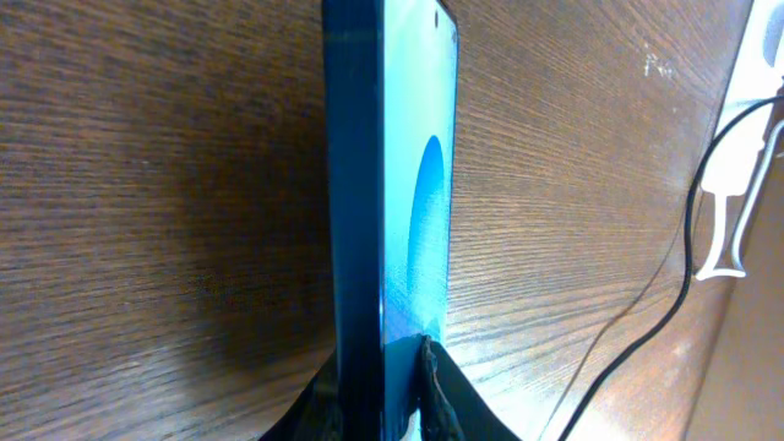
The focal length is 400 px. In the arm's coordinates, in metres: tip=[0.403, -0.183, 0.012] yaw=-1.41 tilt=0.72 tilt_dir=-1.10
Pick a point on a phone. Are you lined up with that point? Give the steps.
Phone: pixel (371, 60)
Going straight down, the gripper lands at: (333, 321)
Gap right in the image ≈ -0.022 m, after correcting for the viewing angle (in raw pixels, the point is right of the landing spot)
Gap up in the image ≈ 0.063 m
Image right, in the arm's axes = (cos(yaw), sin(yaw)) = (cos(-1.41), sin(-1.41)) = (0.160, -0.987)
Image up, in the arm's axes = (-sin(yaw), cos(yaw)) = (0.987, 0.160)
Move = gap right · image right + gap up · image up = -0.022 · (0.160, -0.987) + 0.063 · (0.987, 0.160) = (0.059, 0.032) m
New position = tip + move = (0.403, -0.183) + (0.059, 0.032) = (0.462, -0.151) m
Length of the move = √(0.059² + 0.032²) = 0.067 m
Lined up (within 0.02 m)? 0.067 ≥ 0.02, so no
